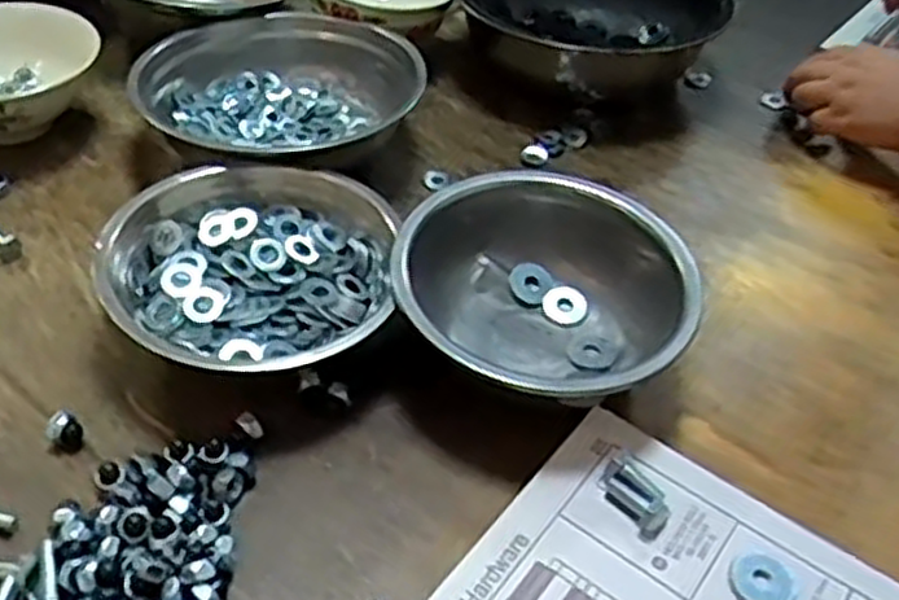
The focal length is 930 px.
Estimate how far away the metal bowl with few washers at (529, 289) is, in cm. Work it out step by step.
Edges: (391, 284), (702, 284)
Physical size ≈ 18.7 cm
Apparent size = 702 − 391 = 311 px
Distance = focal length × physical size ÷ apparent size = 930 × 18.7 ÷ 311 = 55.9 cm
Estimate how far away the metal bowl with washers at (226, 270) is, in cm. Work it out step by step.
Edges: (92, 268), (389, 268)
Physical size ≈ 18.3 cm
Apparent size = 389 − 92 = 297 px
Distance = focal length × physical size ÷ apparent size = 930 × 18.3 ÷ 297 = 57.3 cm
